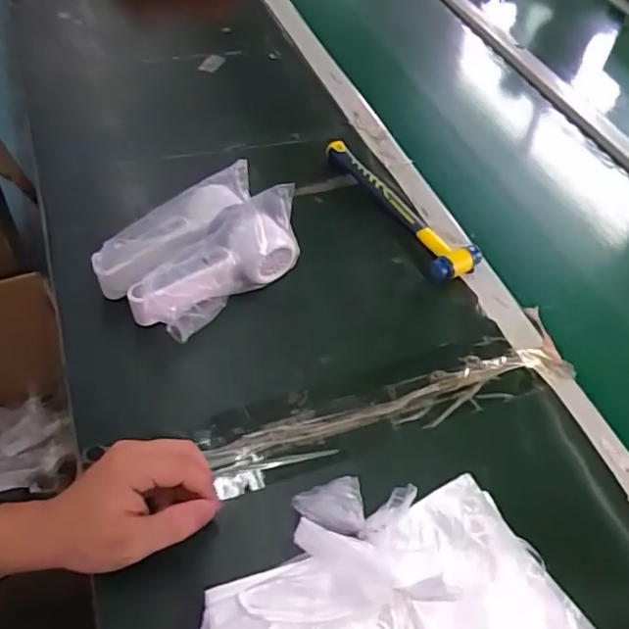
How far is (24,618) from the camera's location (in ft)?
1.663

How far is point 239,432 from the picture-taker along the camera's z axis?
1.608 feet

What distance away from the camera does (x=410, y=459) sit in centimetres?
48.6

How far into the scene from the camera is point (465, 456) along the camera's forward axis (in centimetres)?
48.7

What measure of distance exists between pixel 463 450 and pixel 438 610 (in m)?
0.152

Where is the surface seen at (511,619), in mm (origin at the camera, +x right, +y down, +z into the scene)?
(123, 190, 365)

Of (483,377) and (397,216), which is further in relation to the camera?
(397,216)

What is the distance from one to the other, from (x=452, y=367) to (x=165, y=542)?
0.982ft

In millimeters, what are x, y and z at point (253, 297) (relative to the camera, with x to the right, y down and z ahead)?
(-61, -17, 583)

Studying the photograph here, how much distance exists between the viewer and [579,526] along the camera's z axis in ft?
1.473

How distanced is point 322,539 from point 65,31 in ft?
2.740

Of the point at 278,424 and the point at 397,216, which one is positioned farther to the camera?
the point at 397,216

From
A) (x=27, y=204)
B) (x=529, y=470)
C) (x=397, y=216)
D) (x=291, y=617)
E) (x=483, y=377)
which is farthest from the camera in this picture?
(x=27, y=204)

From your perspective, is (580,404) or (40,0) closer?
(580,404)

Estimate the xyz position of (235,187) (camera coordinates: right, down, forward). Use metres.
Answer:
(-0.080, -0.129, 0.595)

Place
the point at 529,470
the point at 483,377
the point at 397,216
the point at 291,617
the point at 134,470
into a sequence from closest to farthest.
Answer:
the point at 291,617
the point at 134,470
the point at 529,470
the point at 483,377
the point at 397,216

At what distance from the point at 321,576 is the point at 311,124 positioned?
23.52 inches

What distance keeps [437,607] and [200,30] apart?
926mm

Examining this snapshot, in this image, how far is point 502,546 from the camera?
1.275 ft

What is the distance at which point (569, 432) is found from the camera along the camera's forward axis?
1.623ft

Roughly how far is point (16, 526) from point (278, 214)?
0.335m

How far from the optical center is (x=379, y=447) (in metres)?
0.490

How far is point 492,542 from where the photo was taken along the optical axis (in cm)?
39.0
